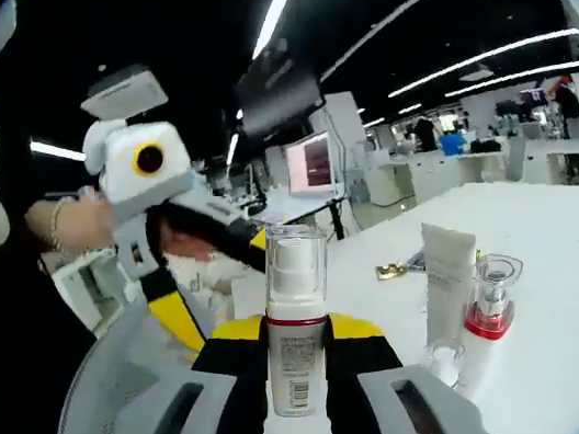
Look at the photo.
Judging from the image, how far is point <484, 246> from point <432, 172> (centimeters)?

247.9

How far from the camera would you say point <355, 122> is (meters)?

4.168

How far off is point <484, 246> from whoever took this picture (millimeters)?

389

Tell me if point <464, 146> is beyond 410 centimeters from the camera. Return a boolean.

False

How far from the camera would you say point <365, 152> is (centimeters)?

379.9

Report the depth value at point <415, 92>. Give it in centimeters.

426.9

